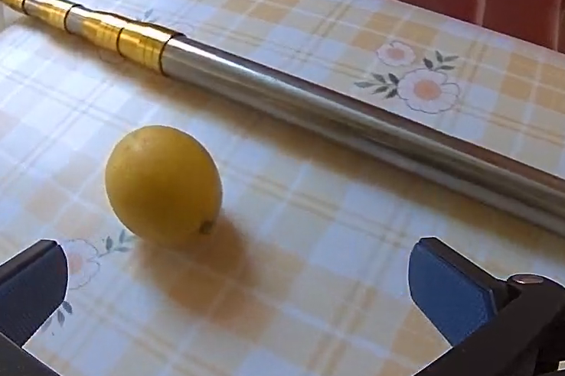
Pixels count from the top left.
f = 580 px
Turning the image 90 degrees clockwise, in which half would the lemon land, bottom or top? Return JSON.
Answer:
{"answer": "top"}
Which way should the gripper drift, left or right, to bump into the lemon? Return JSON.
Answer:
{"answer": "left"}
